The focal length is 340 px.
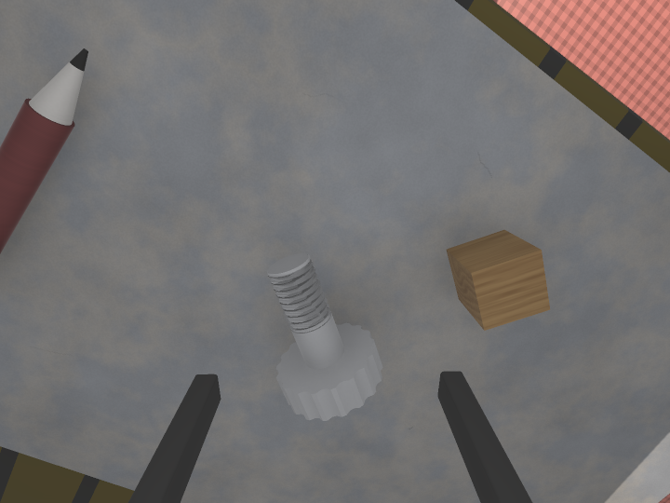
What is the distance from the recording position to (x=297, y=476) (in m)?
0.219

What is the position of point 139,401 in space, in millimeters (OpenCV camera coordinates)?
(-110, 84, 193)

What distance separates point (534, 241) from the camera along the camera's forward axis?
17.2 centimetres

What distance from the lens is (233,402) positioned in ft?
0.646

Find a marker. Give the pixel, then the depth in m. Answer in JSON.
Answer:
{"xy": [36, 142], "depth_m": 0.132}

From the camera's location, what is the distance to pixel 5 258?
0.162 m

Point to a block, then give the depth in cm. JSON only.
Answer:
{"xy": [499, 278], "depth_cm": 14.5}

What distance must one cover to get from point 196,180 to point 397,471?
0.697 feet

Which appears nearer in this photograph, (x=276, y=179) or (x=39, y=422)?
(x=276, y=179)

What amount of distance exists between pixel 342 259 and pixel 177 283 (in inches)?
3.27

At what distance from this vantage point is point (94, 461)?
0.207 metres

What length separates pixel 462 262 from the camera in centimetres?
15.4

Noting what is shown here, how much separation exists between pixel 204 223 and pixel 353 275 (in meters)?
0.076

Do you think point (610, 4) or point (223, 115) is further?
point (610, 4)

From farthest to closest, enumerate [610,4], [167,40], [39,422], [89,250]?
1. [610,4]
2. [39,422]
3. [89,250]
4. [167,40]

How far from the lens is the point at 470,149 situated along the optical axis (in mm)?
155

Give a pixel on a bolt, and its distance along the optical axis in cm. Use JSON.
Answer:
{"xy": [327, 360], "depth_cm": 15.0}

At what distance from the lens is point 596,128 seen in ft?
0.508

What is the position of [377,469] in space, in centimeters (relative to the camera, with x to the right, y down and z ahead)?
(2.7, 13.9, 22.0)

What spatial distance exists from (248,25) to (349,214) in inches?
3.41
